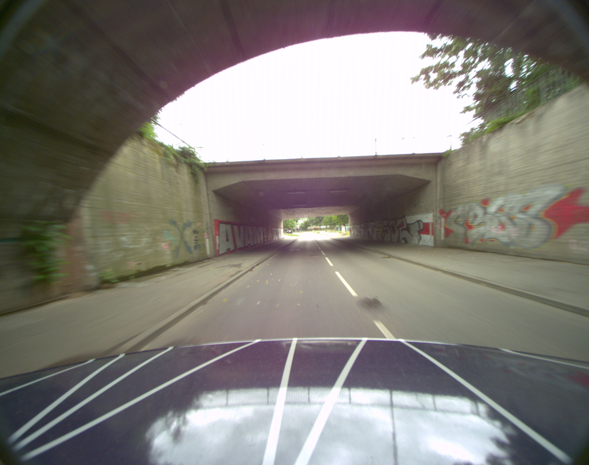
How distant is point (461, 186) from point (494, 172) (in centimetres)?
199

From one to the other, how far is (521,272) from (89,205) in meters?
13.1

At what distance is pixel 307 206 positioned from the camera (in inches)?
1044

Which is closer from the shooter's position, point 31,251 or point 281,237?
point 31,251

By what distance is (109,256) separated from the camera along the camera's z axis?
20.9ft

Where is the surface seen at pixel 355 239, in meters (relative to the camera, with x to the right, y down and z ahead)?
(8.81, 0.67, 30.44)

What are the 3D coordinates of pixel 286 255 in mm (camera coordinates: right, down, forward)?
(-699, 1533, 15609)

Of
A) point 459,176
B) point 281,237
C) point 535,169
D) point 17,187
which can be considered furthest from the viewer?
point 281,237

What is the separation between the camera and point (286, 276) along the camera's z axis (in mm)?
7976

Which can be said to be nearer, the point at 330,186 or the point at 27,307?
the point at 27,307

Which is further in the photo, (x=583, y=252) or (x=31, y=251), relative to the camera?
(x=583, y=252)

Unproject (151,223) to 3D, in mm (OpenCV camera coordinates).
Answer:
(-5758, -458, 8273)

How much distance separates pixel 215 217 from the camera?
13.5 meters

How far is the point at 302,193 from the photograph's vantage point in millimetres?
16596

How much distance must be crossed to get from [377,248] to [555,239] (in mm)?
9916

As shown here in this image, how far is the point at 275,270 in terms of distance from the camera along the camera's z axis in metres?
9.36

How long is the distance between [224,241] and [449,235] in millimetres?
14231

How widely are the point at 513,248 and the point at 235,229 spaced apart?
1629 cm

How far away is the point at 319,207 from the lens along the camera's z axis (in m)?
27.4

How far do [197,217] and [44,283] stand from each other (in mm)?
7389

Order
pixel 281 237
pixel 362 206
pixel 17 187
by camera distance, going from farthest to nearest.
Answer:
1. pixel 281 237
2. pixel 362 206
3. pixel 17 187

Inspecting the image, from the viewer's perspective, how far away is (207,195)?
13.1 metres

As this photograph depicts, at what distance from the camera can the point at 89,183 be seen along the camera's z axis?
4802 mm
